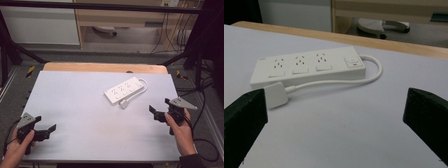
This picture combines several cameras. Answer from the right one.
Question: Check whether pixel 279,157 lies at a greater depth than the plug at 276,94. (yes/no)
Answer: no

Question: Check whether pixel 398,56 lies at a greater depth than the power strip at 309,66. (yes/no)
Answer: yes

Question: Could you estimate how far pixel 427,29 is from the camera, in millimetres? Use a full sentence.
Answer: In this image, the depth of pixel 427,29 is roughly 1920mm.

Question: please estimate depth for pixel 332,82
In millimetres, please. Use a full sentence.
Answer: From the viewpoint of this photo, pixel 332,82 is 264mm away.

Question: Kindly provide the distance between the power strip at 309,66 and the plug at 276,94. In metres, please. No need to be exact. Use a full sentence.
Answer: The power strip at 309,66 and the plug at 276,94 are 0.09m apart.

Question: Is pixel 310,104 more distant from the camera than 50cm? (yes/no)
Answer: no

